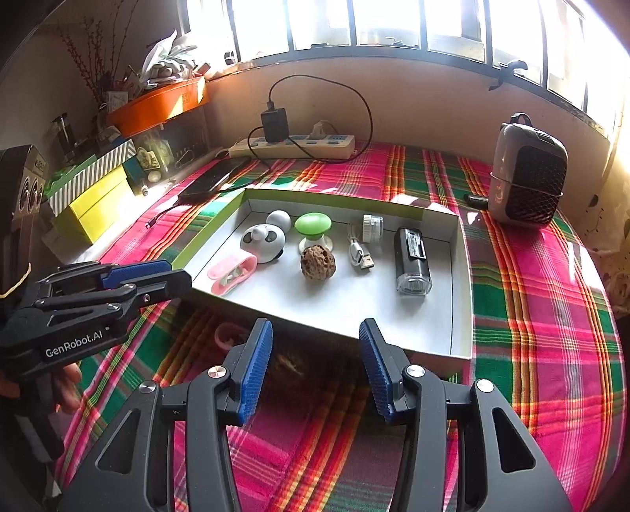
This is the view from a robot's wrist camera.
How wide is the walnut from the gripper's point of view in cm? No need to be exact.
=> 3 centimetres
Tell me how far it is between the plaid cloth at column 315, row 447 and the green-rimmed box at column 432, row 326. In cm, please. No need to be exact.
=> 12 centimetres
